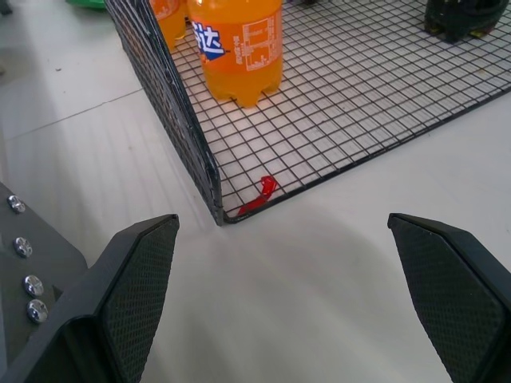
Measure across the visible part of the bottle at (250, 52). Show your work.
Actual span: about 5.8 cm
Edges: (200, 53), (281, 52)
Span in pixels = sqrt((281 - 200)^2 + (53 - 52)^2) = 81 px
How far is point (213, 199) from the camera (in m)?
0.153
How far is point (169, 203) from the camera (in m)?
0.199
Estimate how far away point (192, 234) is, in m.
0.183
